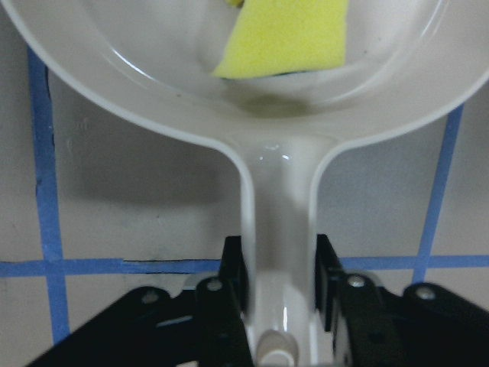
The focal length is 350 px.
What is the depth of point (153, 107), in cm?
15.1
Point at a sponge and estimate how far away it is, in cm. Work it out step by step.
Pixel: (279, 36)
Edge pixels: (229, 39), (345, 39)
Size in pixels = 345 - 229 = 116 px
Physical size: about 5.6 cm
Distance = focal length * physical size / size in pixels = 350 * 5.6 / 116 = 16.9 cm
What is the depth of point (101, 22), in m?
0.161
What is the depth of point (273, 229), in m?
0.140
